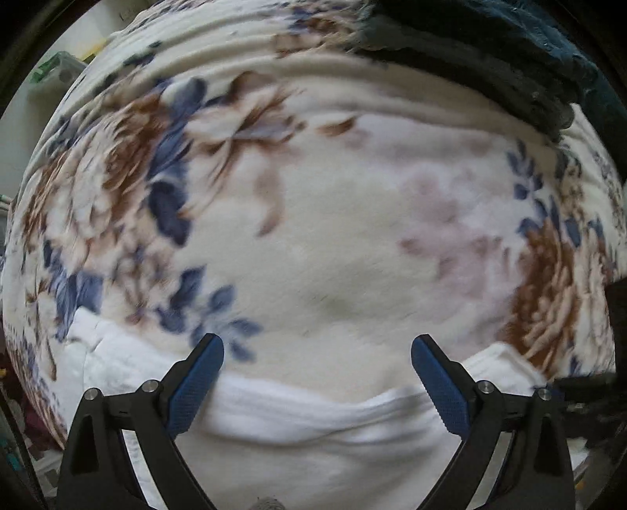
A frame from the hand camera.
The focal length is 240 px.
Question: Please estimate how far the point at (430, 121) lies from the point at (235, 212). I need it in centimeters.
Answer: Approximately 15 cm.

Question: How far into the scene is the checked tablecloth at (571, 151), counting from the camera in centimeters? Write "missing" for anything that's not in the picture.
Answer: missing

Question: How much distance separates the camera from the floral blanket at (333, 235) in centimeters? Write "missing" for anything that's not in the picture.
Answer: Approximately 13 cm.

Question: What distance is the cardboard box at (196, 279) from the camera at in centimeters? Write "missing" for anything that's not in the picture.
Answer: missing

